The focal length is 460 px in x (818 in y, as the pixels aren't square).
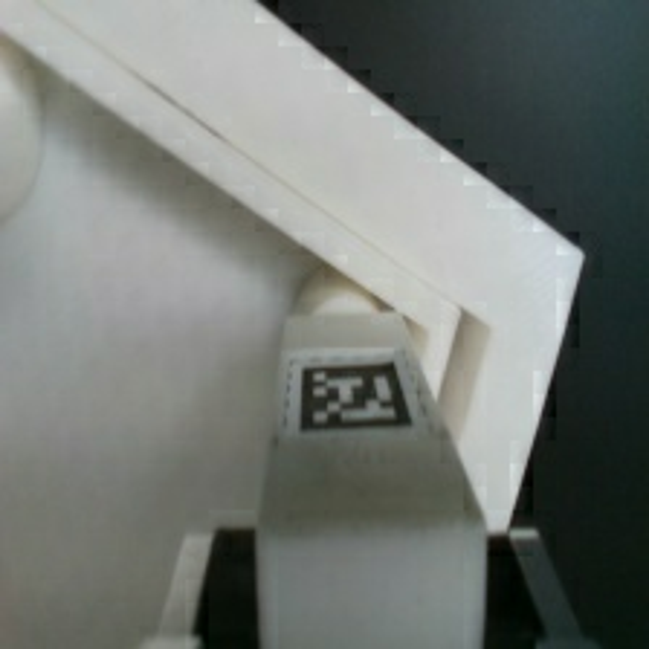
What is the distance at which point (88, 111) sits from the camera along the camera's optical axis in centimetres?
14.0

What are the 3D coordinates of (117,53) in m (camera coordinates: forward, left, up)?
(0.115, 0.053, 0.037)

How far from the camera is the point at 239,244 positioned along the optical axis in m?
0.148

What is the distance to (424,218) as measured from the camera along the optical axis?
0.404 feet

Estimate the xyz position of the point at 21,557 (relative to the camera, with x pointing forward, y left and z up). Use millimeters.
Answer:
(158, 106, -46)

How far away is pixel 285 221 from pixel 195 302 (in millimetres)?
44

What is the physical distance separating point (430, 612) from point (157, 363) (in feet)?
0.372

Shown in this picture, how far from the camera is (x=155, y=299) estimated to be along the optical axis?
0.149 metres

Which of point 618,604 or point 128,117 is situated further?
point 618,604

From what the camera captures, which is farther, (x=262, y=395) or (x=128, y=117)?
(x=262, y=395)

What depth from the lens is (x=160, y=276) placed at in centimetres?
14.8

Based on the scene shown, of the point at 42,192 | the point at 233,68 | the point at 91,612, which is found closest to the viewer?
the point at 233,68

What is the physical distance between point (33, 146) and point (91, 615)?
9.2 centimetres

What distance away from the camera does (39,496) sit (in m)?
0.156

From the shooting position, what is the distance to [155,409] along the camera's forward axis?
0.505ft

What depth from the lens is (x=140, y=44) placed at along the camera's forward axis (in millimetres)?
114
